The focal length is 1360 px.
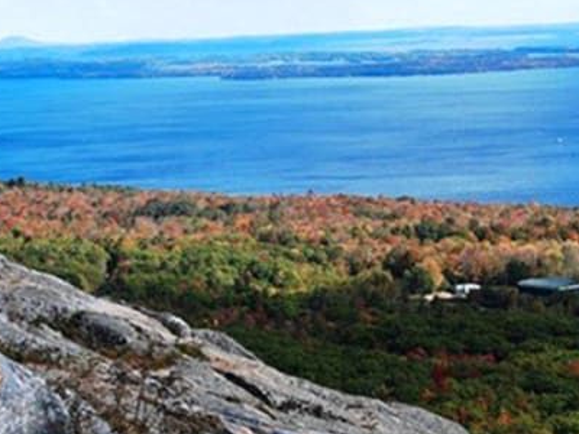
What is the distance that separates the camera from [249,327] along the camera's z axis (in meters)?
33.2

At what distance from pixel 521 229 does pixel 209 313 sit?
2632 centimetres

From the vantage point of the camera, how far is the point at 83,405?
7.91 metres

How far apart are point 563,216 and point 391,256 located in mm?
18418

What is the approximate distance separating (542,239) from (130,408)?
51040mm

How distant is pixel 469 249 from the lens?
52049mm

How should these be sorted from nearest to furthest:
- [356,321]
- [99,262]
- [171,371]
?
[171,371], [356,321], [99,262]

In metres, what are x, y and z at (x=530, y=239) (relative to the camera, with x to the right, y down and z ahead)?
(10.17, 0.96, 57.52)

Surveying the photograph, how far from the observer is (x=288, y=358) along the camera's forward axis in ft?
91.0

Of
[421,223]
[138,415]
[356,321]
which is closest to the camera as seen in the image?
[138,415]

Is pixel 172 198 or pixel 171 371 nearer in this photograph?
pixel 171 371

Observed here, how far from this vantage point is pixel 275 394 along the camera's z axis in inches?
473

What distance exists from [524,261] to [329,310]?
13.3 metres

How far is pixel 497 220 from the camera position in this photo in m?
62.5

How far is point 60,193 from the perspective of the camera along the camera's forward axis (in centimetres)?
6805

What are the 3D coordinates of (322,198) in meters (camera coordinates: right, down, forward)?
(1.73, -0.95, 72.44)

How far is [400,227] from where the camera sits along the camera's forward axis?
59.9 m

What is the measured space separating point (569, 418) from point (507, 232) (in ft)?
113

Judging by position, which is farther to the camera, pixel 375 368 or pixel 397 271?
pixel 397 271

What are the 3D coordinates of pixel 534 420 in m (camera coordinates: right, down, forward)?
(4.41, 3.65, 24.27)

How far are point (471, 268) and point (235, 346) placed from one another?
35159 millimetres

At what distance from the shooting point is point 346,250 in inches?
2022

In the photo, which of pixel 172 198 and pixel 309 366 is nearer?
pixel 309 366
